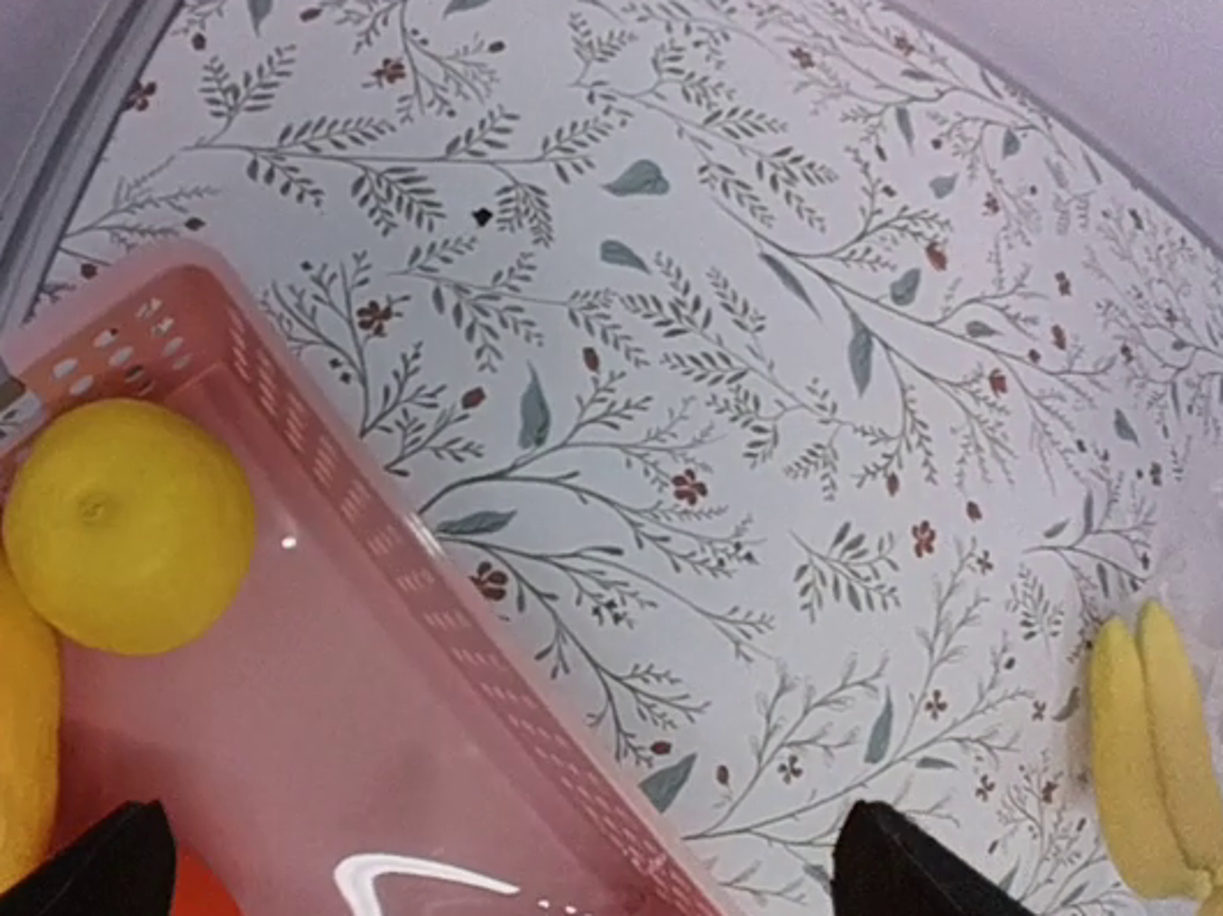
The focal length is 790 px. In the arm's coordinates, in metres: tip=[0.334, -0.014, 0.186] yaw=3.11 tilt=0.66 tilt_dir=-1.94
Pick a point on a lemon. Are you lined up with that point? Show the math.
Lemon: at (128, 526)
Spot straight below the gripper: (375, 691)
Error right in the image ≈ -0.073 m
Error up in the image ≈ 0.050 m
Image right, in the arm's axes = (cos(yaw), sin(yaw)) = (cos(3.11), sin(3.11)) = (-1.000, 0.032)
Image up, in the arm's axes = (-sin(yaw), cos(yaw)) = (-0.032, -1.000)
Move = error right × image right + error up × image up = -0.073 × (-1.000, 0.032) + 0.050 × (-0.032, -1.000) = (0.071, -0.052) m
New position = tip + move = (0.334, -0.014) + (0.071, -0.052) = (0.405, -0.066) m
Distance to move = √(0.071² + (-0.052)²) = 0.088 m
Lined up (within 0.02 m)? 0.088 ≥ 0.02, so no
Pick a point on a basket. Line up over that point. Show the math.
Basket: at (463, 607)
Spot straight below the gripper: (375, 691)
Error right in the image ≈ 0.015 m
Error up in the image ≈ 0.030 m
Image right, in the arm's axes = (cos(yaw), sin(yaw)) = (cos(3.11), sin(3.11)) = (-1.000, 0.032)
Image up, in the arm's axes = (-sin(yaw), cos(yaw)) = (-0.032, -1.000)
Move = error right × image right + error up × image up = 0.015 × (-1.000, 0.032) + 0.030 × (-0.032, -1.000) = (-0.016, -0.030) m
New position = tip + move = (0.334, -0.014) + (-0.016, -0.030) = (0.318, -0.044) m
Distance to move = √((-0.016)² + (-0.030)²) = 0.034 m
Lined up before the move (within 0.02 m)? 0.034 ≥ 0.02, so no
